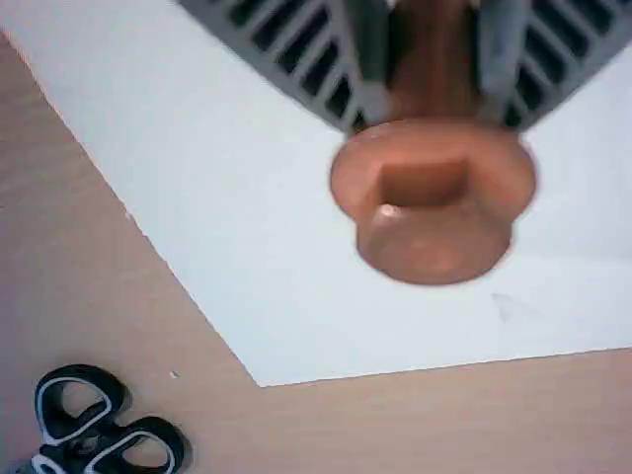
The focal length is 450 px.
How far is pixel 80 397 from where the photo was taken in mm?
207

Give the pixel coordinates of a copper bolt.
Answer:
(432, 193)

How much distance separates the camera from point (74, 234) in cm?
23.1

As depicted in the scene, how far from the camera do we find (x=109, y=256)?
0.765 ft
